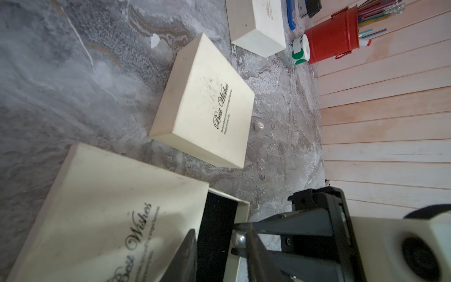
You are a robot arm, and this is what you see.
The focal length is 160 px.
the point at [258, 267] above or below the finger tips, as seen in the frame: below
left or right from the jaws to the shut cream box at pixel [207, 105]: left
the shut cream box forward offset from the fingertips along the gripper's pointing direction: 56 mm
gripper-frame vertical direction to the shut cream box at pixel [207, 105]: up
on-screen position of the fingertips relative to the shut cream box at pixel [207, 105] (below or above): below
